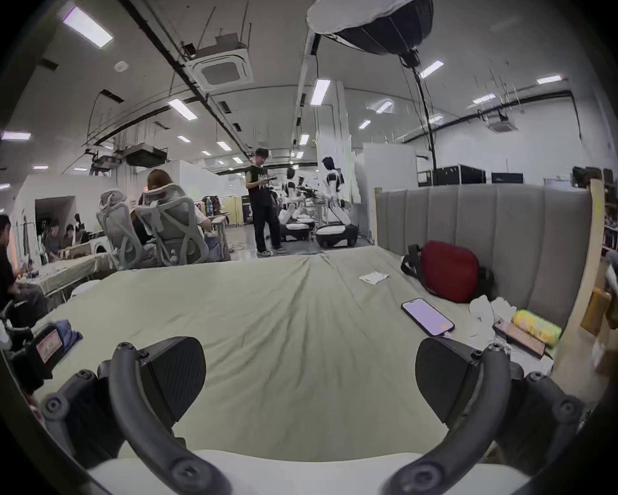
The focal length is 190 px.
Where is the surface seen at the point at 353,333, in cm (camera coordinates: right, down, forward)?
(10.6, 20.4, 41.5)

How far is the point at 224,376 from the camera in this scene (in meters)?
0.292

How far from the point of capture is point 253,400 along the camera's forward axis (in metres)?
0.246

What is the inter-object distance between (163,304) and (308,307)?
55.2cm

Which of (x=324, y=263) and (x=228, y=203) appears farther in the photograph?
(x=228, y=203)

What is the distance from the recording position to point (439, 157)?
18.150ft

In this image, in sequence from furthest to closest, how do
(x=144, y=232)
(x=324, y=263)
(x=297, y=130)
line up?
(x=297, y=130)
(x=144, y=232)
(x=324, y=263)

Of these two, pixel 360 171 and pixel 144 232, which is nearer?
pixel 144 232

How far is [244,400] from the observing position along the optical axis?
0.245 meters

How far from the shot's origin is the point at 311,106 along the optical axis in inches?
209.43

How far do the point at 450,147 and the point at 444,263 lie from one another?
23.842ft

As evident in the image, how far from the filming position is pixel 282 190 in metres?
4.134

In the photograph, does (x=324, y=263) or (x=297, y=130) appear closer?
(x=324, y=263)

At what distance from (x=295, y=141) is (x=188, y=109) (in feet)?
15.008

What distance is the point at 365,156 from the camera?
2.862 metres

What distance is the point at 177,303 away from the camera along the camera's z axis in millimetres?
574

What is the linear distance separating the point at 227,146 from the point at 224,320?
7880mm

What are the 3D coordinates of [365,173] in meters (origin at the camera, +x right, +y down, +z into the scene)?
(0.962, -1.268, 2.993)

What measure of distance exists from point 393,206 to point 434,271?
1.649 feet

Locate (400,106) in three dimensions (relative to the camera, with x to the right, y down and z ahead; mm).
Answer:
(3571, -5534, 5488)

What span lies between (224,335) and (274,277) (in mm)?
400

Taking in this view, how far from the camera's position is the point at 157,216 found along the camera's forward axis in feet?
3.305

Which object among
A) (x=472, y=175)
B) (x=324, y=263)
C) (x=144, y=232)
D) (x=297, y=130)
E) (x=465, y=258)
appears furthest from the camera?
(x=297, y=130)
